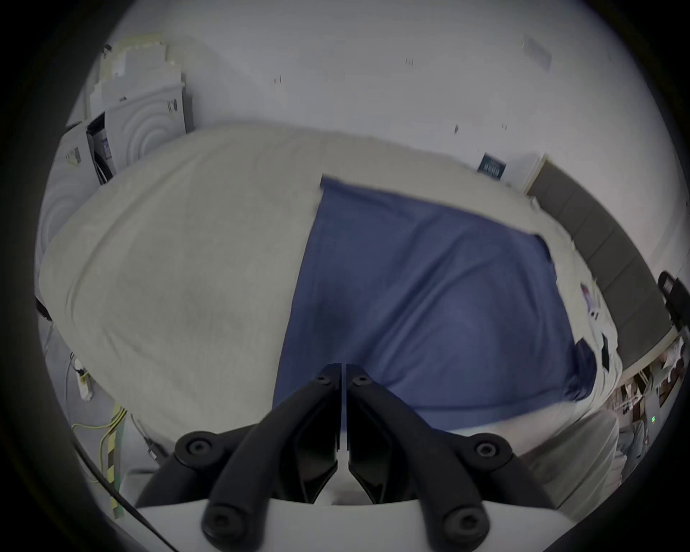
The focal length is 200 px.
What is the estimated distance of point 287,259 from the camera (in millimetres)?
263

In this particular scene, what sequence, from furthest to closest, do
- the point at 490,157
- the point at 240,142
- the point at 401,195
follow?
1. the point at 490,157
2. the point at 240,142
3. the point at 401,195

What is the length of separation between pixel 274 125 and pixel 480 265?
1.052 metres

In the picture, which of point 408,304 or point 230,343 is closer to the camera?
point 230,343

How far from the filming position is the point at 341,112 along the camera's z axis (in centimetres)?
82.9

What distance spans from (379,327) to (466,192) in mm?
586

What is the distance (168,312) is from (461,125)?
1324 millimetres

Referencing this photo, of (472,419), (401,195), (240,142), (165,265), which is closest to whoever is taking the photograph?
(472,419)

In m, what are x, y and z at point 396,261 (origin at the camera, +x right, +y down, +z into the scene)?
(0.074, -0.023, 0.290)

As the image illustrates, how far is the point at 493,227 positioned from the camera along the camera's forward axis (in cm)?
40.0

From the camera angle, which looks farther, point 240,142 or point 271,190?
point 240,142

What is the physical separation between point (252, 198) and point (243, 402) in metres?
0.330

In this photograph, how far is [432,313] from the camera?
0.242 metres

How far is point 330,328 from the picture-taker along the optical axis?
213mm

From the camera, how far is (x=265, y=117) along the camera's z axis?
0.858m

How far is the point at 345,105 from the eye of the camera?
797mm

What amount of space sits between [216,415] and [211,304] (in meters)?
0.125

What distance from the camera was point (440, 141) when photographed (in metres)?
0.864

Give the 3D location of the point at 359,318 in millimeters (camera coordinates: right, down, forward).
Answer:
(16, 47, 225)

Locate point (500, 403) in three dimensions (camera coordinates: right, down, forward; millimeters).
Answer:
(195, 161, 175)

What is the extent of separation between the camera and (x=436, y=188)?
503 mm

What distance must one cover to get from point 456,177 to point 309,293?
0.728 metres

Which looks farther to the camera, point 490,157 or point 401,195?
point 490,157
